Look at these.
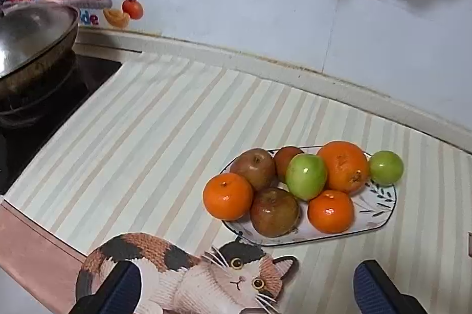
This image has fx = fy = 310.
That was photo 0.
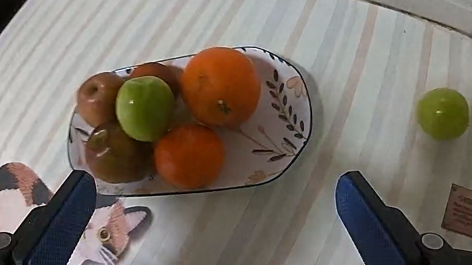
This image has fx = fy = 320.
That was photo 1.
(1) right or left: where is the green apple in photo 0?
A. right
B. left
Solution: A
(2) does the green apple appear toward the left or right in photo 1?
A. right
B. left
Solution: B
